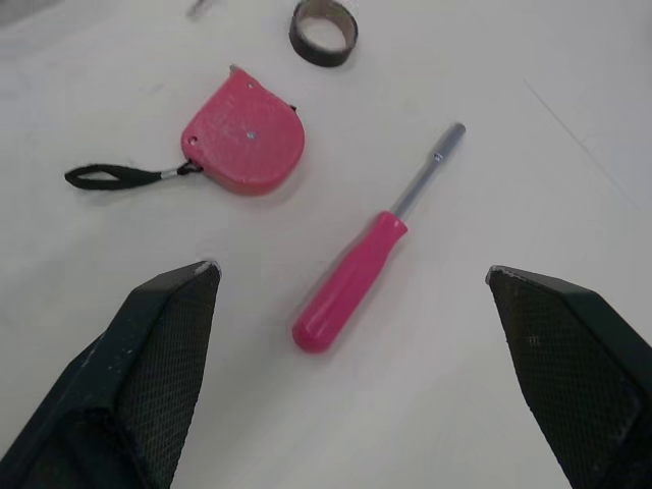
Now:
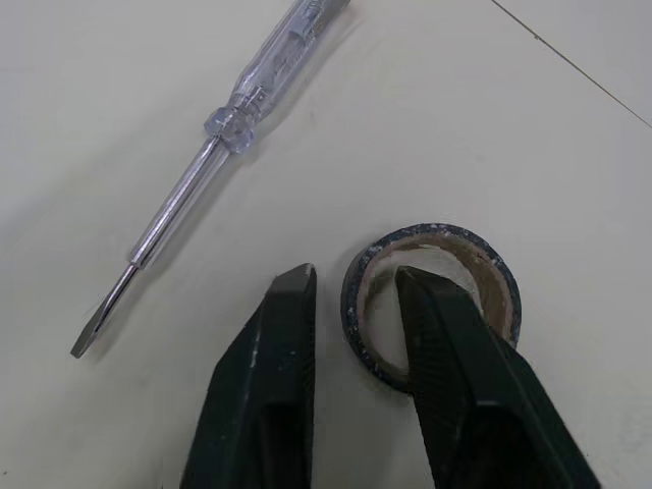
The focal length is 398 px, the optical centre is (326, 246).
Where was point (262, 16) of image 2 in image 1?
out of view
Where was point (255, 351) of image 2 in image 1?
on the gripper
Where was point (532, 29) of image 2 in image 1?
out of view
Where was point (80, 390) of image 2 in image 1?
[191, 28]
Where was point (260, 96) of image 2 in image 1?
out of view
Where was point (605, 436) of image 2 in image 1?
[400, 103]
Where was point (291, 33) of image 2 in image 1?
out of view
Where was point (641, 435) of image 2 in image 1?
[416, 108]
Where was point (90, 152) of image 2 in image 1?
out of view
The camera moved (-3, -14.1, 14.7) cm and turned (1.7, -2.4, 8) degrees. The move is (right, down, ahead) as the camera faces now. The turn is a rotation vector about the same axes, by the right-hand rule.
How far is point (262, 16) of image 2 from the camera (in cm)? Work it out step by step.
Match in image 1: out of view, so can't triangulate
Depth by eye ≈ 12.0 cm
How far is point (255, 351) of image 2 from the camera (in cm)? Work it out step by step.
Match in image 1: it moves with the camera, so can't triangulate
Depth by eye ≈ 6.5 cm
